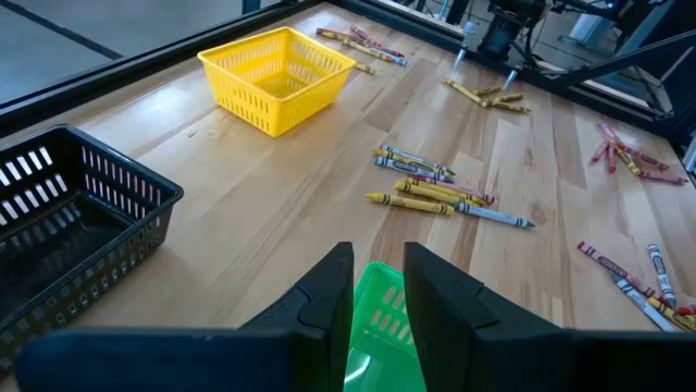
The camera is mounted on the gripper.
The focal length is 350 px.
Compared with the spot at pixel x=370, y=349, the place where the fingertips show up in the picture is higher.
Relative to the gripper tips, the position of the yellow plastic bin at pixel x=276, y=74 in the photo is higher.
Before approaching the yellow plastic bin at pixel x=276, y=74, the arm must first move 0.110 m left and 0.051 m up.
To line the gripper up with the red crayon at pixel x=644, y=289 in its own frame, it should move 0.281 m right and 0.147 m down.
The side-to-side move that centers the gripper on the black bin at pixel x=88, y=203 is 0.213 m left.
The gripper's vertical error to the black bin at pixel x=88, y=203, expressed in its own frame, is 0.040 m down.
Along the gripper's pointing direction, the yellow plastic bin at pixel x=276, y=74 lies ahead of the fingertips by 0.400 m.
